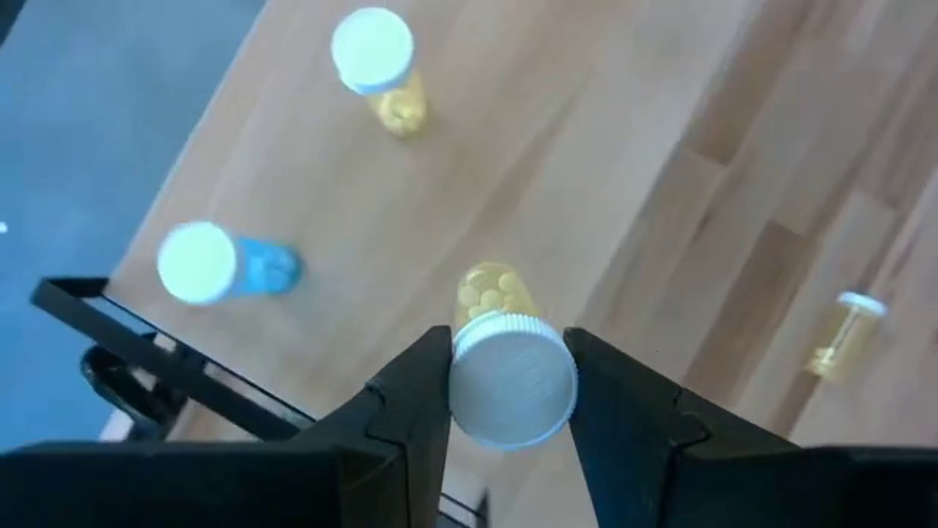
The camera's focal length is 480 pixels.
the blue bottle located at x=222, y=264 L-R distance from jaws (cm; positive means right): -9.2
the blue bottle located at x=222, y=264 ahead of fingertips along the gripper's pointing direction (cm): 4.8
